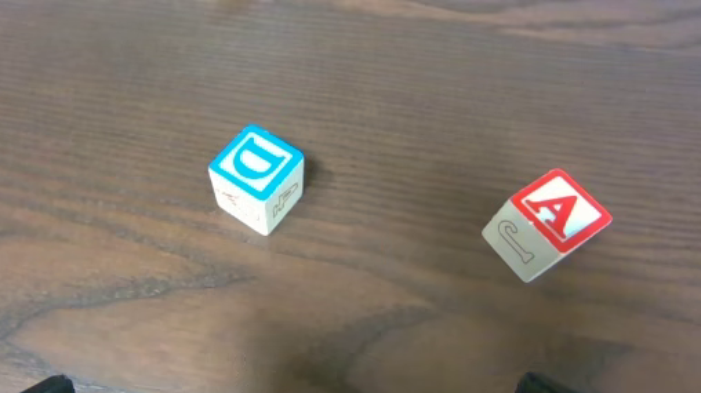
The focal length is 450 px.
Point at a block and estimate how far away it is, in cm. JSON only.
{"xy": [551, 215], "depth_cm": 17.2}
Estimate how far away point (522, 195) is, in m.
0.176
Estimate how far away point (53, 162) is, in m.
0.219
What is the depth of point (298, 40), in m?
0.254
